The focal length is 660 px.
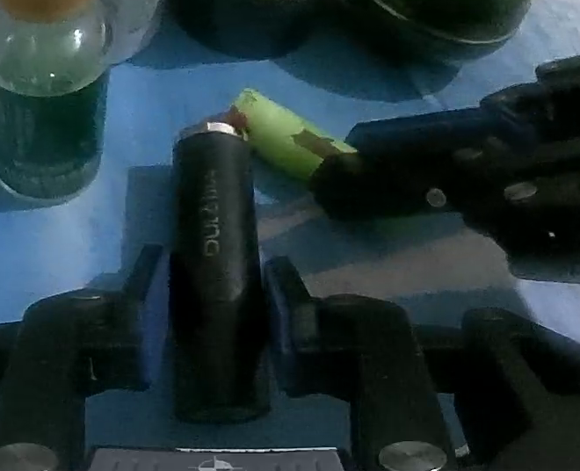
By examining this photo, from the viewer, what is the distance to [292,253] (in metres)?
0.18

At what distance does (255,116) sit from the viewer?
18.6 cm

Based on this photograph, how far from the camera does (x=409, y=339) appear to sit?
9.5 centimetres

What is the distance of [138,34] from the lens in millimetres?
191

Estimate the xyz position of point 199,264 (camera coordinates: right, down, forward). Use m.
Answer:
(-0.020, 0.007, 0.147)

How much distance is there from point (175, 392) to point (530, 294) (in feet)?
0.39

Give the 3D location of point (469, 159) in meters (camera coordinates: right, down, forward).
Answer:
(0.042, -0.017, 0.150)

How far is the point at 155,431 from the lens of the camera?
14.9 centimetres

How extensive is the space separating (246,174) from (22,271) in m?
0.06

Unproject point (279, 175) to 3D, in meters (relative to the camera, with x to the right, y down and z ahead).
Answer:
(-0.003, -0.018, 0.193)

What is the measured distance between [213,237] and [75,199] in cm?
4.8

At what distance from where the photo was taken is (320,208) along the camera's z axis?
0.631 feet

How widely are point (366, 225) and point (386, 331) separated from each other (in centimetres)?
9.9

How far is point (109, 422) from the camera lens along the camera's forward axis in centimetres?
14.7

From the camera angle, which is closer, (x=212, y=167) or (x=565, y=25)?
(x=212, y=167)

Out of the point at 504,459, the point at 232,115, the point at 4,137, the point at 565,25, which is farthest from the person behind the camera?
the point at 565,25

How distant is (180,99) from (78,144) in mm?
53

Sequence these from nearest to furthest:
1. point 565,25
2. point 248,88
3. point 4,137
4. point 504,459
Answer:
1. point 504,459
2. point 4,137
3. point 248,88
4. point 565,25

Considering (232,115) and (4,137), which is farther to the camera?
(232,115)

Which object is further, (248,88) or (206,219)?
(248,88)

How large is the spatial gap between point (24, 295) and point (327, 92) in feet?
0.39

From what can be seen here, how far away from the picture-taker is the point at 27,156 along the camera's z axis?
14.9 centimetres

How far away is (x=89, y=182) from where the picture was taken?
17.4cm
